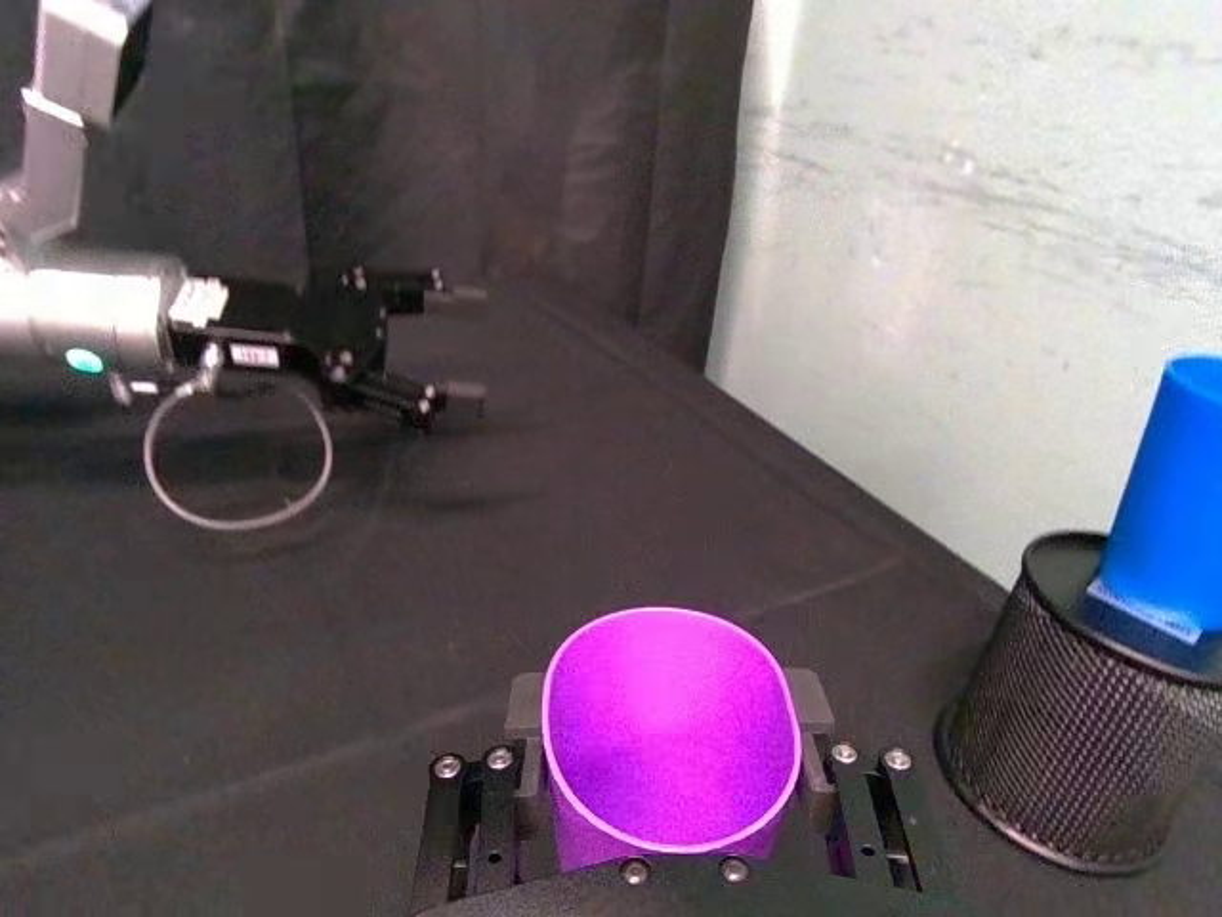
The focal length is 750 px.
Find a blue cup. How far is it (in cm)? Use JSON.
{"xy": [1165, 545], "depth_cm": 25.2}
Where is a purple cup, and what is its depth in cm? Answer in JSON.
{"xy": [673, 744], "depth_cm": 17.2}
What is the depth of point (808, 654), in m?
0.368
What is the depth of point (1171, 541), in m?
0.250
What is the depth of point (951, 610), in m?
0.407
